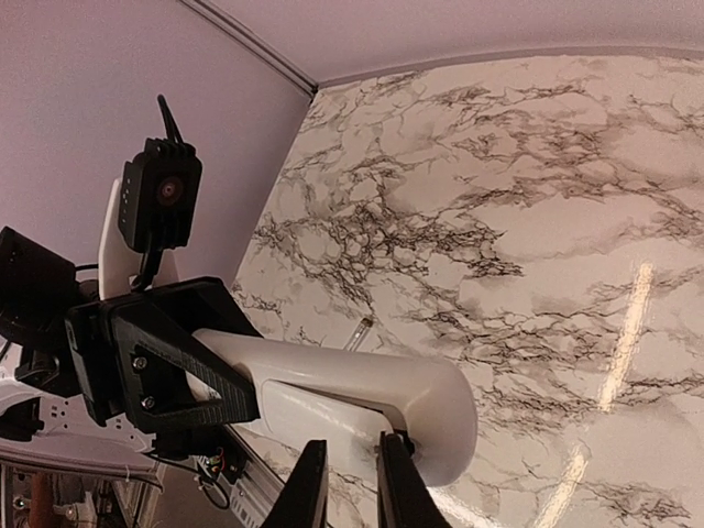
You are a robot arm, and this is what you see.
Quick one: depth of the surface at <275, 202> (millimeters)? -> 748 mm
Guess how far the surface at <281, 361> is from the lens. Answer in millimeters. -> 135 mm
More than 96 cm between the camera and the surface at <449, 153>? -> No
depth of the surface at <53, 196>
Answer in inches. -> 21.4 in
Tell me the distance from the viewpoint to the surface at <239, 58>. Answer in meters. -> 0.742 m
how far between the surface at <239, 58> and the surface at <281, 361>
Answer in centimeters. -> 80.7 cm
